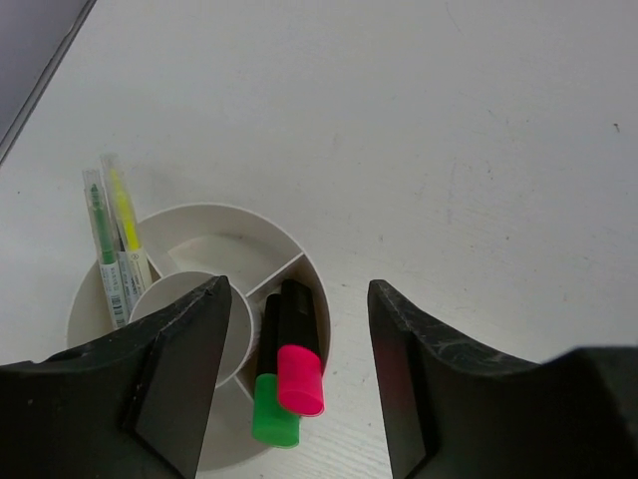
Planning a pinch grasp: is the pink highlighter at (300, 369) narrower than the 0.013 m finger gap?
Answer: No.
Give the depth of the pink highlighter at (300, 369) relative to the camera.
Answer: 0.205 m.
